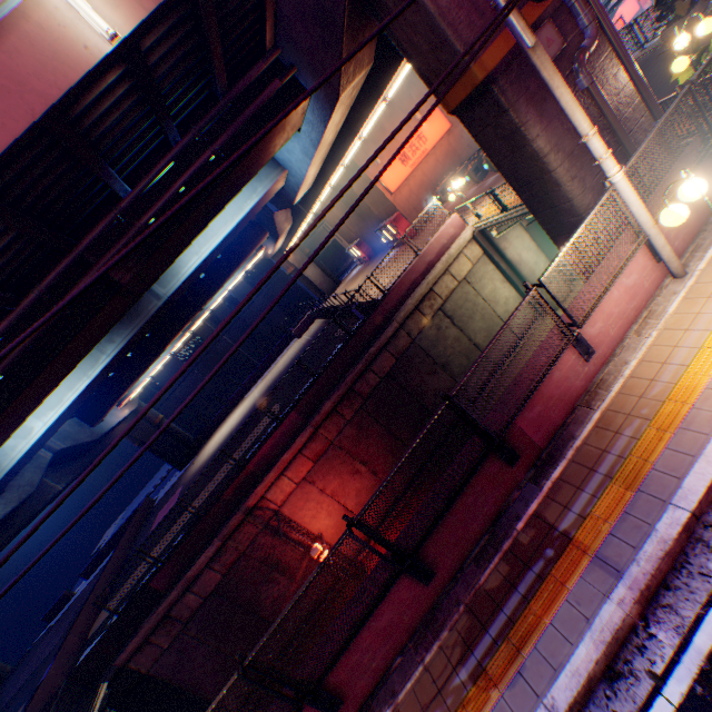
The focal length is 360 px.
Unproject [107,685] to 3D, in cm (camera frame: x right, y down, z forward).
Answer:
(-1000, 1326, 1431)

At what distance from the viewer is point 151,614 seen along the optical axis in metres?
14.5

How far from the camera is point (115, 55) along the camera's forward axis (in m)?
5.69

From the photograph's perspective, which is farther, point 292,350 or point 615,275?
point 292,350

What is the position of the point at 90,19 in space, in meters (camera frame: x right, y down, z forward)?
(-4.04, -5.13, 5.43)

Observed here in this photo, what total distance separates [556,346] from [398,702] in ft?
19.7

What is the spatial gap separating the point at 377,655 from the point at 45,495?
67.0 ft

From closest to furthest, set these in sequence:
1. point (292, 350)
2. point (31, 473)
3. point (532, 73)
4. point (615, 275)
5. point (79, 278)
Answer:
point (615, 275), point (532, 73), point (79, 278), point (31, 473), point (292, 350)

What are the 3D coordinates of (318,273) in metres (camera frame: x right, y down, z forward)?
(-3.83, -8.53, 36.62)

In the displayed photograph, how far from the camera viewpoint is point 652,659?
3758mm

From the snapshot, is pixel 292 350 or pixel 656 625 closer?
pixel 656 625

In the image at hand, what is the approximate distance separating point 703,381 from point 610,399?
46.2 inches

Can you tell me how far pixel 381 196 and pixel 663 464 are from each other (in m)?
23.6

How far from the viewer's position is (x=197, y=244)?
14188mm

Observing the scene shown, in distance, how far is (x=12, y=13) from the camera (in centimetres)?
520

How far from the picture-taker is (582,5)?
22.6 ft

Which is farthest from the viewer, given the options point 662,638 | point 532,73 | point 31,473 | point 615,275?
point 31,473

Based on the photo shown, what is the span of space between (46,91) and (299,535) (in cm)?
1515

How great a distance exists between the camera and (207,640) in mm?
15367

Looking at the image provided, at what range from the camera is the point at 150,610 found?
48.3 feet

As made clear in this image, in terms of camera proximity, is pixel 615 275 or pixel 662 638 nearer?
pixel 662 638

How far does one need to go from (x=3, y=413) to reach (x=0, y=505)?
364 inches

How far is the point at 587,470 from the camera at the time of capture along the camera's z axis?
212 inches
